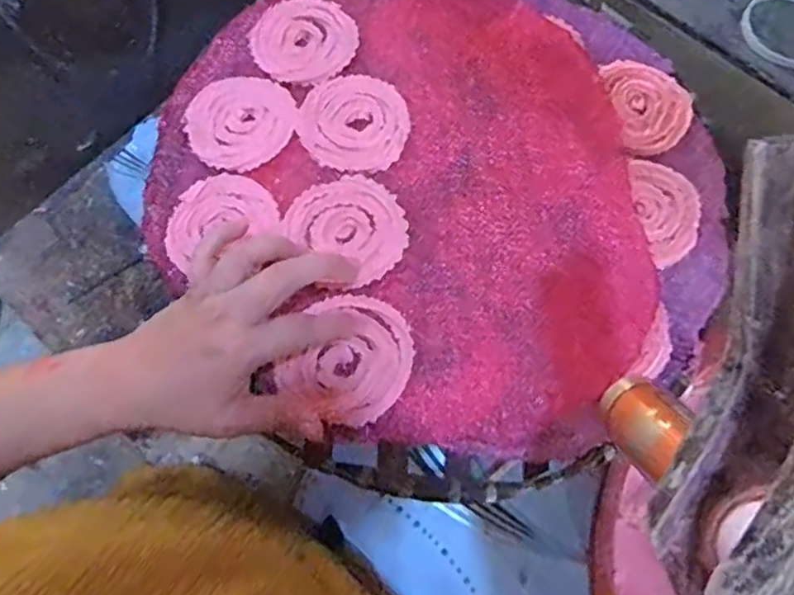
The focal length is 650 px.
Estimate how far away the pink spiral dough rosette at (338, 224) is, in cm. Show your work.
Edge pixels: (307, 189), (399, 261)
True size ≈ 7.8 cm
Size in the image = √((399 − 307)² + (261 − 189)²) = 117 px
Depth = focal length × true size ÷ size in the image = 650 × 7.8 ÷ 117 = 43.3 cm
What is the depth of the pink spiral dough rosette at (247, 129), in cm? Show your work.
Edge pixels: (184, 122), (297, 122)
True size ≈ 8.2 cm
Size in the image = 297 − 184 = 113 px
Depth = focal length × true size ÷ size in the image = 650 × 8.2 ÷ 113 = 47.2 cm
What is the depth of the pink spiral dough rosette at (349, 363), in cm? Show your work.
Edge pixels: (389, 304), (327, 421)
True size ≈ 8.2 cm
Size in the image = √((389 − 327)² + (421 − 304)²) = 132 px
Depth = focal length × true size ÷ size in the image = 650 × 8.2 ÷ 132 = 40.4 cm
